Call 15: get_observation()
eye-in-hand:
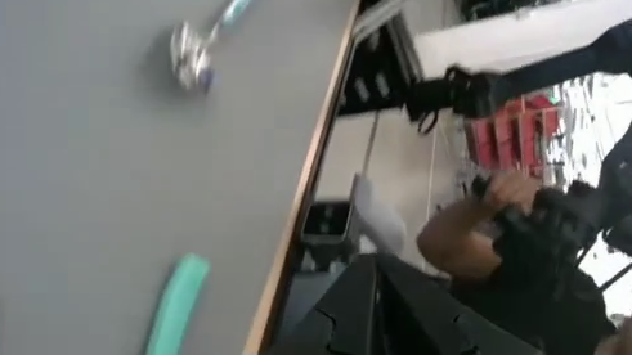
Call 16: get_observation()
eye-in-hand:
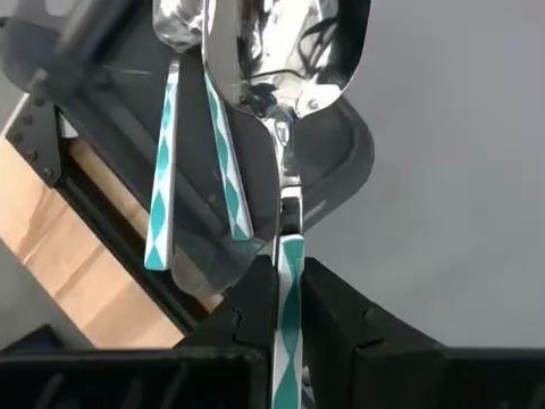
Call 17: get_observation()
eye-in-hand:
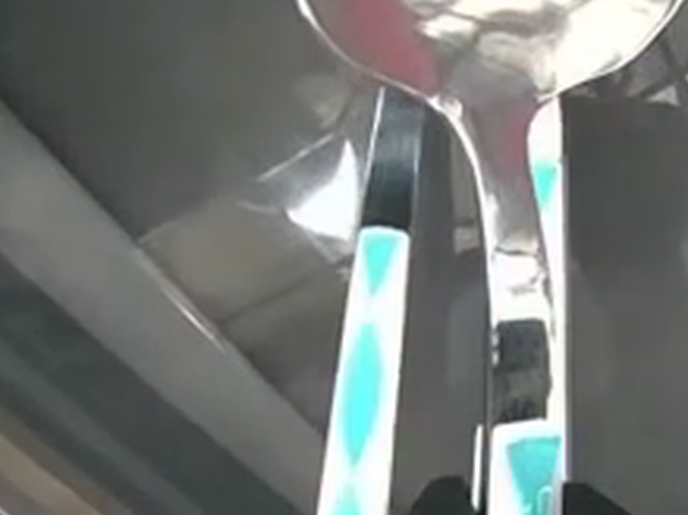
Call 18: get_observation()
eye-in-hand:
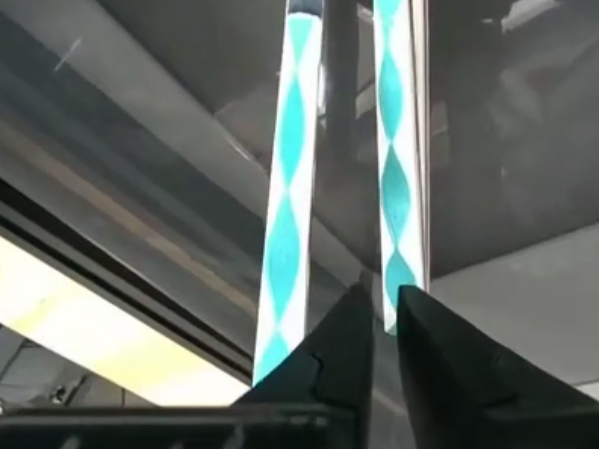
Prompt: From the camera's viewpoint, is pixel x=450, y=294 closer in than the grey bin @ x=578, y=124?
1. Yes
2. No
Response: 2. No

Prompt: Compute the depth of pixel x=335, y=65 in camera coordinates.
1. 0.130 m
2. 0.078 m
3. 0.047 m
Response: 1. 0.130 m

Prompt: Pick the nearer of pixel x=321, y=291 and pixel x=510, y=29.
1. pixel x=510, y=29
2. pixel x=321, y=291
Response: 1. pixel x=510, y=29

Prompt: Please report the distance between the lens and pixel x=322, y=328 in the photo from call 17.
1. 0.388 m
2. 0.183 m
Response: 2. 0.183 m

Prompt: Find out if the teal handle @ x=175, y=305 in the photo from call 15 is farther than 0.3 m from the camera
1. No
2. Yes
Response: 1. No

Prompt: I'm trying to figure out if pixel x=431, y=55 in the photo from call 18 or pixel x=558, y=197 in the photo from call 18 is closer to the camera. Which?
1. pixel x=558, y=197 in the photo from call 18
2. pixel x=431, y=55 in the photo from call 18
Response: 2. pixel x=431, y=55 in the photo from call 18

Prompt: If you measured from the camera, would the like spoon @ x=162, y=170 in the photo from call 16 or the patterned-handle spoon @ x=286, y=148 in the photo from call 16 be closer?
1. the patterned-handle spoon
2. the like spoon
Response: 1. the patterned-handle spoon

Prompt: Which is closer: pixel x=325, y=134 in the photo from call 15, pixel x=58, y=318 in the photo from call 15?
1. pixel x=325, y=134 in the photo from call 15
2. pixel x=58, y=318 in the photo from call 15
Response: 2. pixel x=58, y=318 in the photo from call 15

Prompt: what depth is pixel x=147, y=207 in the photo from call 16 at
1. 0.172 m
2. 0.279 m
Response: 2. 0.279 m

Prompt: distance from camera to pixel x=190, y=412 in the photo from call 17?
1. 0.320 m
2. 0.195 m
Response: 2. 0.195 m

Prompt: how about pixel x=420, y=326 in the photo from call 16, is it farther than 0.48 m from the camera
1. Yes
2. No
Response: 2. No

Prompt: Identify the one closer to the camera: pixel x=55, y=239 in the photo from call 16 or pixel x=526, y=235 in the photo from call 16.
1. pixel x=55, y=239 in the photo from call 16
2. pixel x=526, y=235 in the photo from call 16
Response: 2. pixel x=526, y=235 in the photo from call 16

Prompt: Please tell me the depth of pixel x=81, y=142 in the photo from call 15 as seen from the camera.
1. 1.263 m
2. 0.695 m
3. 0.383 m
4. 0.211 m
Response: 4. 0.211 m

